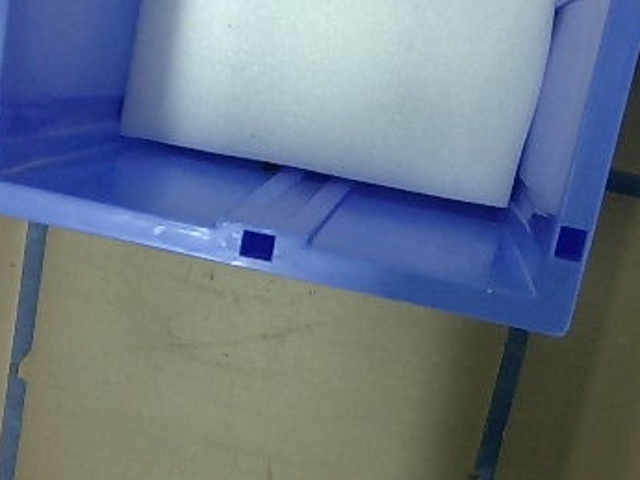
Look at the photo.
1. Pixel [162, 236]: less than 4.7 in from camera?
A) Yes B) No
B
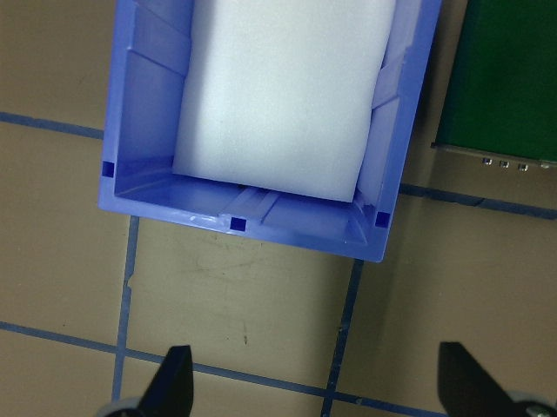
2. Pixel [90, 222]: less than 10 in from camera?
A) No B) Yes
A
